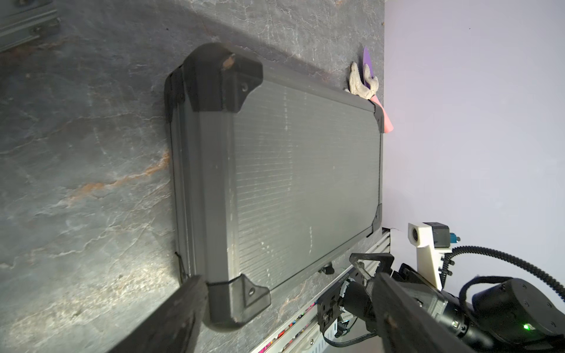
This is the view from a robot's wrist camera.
Q1. Homework: in the wrist camera image, how far above or below the gripper axis is the dark grey case at column 277, row 140 in inches?
A1. 1.3 inches up.

Q2. distance from camera to the dark grey case at column 277, row 140 in inches?
A2. About 6.9 inches.

